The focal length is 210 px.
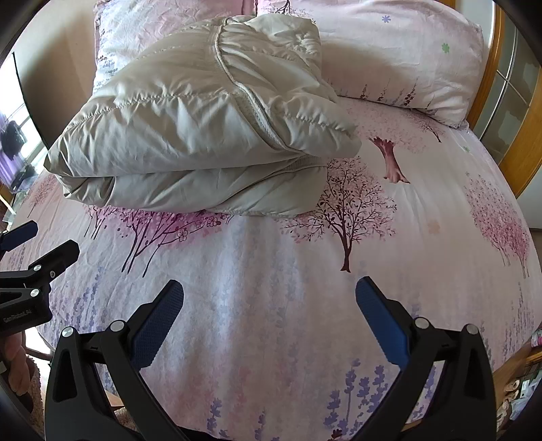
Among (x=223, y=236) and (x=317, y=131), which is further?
(x=223, y=236)

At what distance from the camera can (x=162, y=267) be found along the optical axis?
0.523ft

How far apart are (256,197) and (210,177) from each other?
4.0 cm

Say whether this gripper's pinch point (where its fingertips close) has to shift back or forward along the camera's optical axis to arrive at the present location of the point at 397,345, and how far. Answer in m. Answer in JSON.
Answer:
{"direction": "back", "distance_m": 0.071}

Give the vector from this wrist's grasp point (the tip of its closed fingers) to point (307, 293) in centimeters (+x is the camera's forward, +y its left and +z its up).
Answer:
(1.9, -2.6, -1.9)

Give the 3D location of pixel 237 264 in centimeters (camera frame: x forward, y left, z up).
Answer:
(16.2, 2.6, -3.5)

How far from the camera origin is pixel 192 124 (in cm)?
10.6

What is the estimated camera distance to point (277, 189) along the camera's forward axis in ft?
0.537

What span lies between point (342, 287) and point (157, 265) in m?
0.157

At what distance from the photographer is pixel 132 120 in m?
0.098

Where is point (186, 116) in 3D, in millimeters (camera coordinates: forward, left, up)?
(104, 49, 61)

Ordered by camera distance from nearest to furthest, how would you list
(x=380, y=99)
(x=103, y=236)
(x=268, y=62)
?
(x=268, y=62)
(x=103, y=236)
(x=380, y=99)

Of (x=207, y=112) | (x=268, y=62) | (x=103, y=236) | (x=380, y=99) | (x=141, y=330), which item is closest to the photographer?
(x=141, y=330)

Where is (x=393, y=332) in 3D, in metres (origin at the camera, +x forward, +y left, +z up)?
(0.063, -0.049, -0.045)

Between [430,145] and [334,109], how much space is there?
0.294m

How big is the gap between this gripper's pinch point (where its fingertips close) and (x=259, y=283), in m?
0.028

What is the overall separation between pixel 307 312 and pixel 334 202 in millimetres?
109

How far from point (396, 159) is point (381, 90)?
0.189 metres

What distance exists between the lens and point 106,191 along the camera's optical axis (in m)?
0.142

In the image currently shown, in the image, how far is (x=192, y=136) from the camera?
10.9cm

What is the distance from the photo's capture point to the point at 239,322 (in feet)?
0.446

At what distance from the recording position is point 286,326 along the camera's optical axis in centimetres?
13.4

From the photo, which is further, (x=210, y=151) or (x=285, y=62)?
(x=285, y=62)

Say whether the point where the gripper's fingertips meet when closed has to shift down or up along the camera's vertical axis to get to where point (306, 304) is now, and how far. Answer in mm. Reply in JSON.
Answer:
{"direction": "down", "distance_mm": 25}

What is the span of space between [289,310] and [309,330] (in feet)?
0.069

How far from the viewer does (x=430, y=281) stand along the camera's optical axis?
146 millimetres

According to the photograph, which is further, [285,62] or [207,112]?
[285,62]
